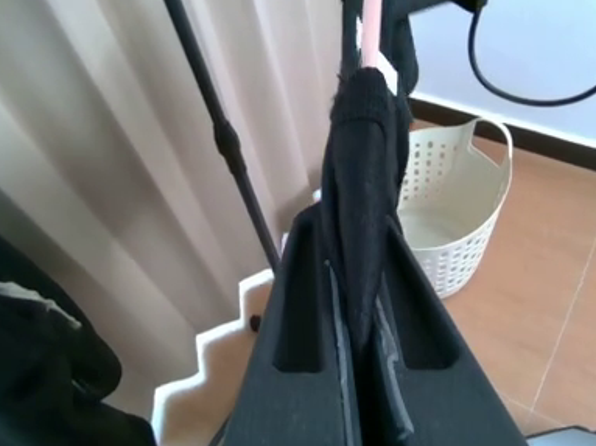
Next, the distance between pixel (87, 114) and pixel (550, 280).
A: 4.85 m B: 1.93 m C: 3.06 m D: 1.22 m
D
How far would I have to move to get from pixel (70, 263) to pixel (578, 61) in a straight line?
A: 2.52 m B: 1.33 m
B
Pixel (87, 114) and pixel (520, 78): which one is nearer to the camera?
A: pixel (520, 78) B: pixel (87, 114)
B
How far do you reckon pixel (520, 78) is from pixel (504, 356)?
A: 0.80 m B: 1.63 m
A
What distance is pixel (550, 280) from the camera at?
A: 2.99 m B: 1.37 m C: 6.53 m D: 0.63 m
B
Camera distance of pixel (578, 61)?
A: 1.34 m B: 0.93 m
A
